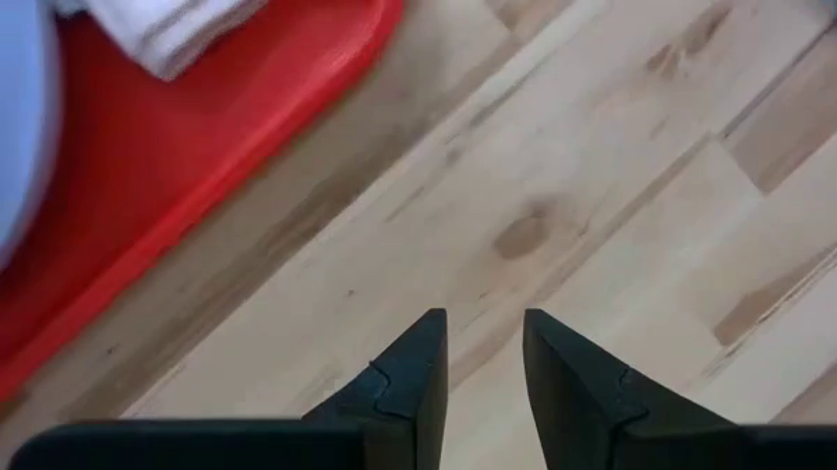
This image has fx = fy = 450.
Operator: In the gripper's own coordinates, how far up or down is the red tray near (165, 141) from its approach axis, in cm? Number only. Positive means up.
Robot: 3.4
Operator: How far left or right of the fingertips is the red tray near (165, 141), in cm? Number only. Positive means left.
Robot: 14.1
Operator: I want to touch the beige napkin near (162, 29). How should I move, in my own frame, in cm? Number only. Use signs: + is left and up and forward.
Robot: [13.2, 8.0, 11.3]
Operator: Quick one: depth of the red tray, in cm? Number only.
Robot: 20.6
